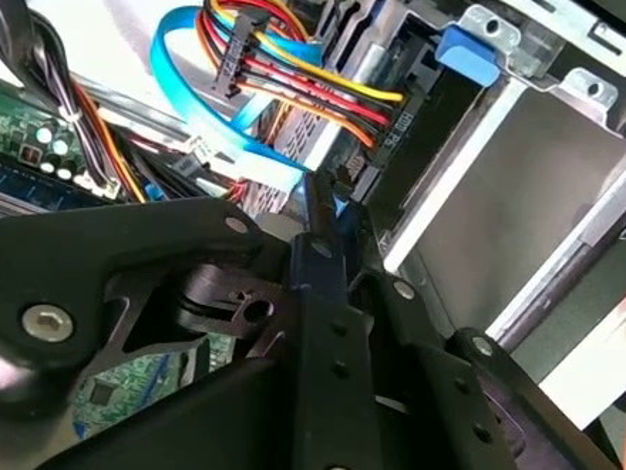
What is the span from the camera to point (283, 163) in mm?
161

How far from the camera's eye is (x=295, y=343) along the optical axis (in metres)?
0.085

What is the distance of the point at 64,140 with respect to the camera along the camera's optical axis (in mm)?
291

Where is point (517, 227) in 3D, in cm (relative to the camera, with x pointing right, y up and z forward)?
(8.3, 0.3, 23.3)

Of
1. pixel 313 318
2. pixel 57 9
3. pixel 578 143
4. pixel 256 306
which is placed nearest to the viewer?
pixel 313 318

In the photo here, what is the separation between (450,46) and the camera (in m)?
0.147

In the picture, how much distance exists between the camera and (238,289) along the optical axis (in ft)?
0.356

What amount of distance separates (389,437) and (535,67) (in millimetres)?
116

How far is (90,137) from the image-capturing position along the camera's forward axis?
0.795 ft

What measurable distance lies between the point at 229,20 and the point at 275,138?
86 mm

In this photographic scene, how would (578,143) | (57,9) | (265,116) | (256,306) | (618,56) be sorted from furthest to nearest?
(57,9), (265,116), (578,143), (618,56), (256,306)

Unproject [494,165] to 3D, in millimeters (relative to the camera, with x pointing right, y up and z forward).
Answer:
(84, 32, 266)

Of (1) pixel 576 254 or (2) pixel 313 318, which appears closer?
(2) pixel 313 318

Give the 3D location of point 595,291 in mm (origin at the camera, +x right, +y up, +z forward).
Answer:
(87, -17, 177)

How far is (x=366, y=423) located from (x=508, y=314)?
0.126 metres

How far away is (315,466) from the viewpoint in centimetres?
6.4

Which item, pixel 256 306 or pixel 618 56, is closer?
pixel 256 306

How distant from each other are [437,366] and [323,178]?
72 mm

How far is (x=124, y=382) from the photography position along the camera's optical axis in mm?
387

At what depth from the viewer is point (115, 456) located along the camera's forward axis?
0.202 ft

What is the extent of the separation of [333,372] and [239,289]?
3.3cm

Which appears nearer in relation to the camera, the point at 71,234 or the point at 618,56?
the point at 71,234

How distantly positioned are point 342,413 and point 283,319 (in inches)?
1.01
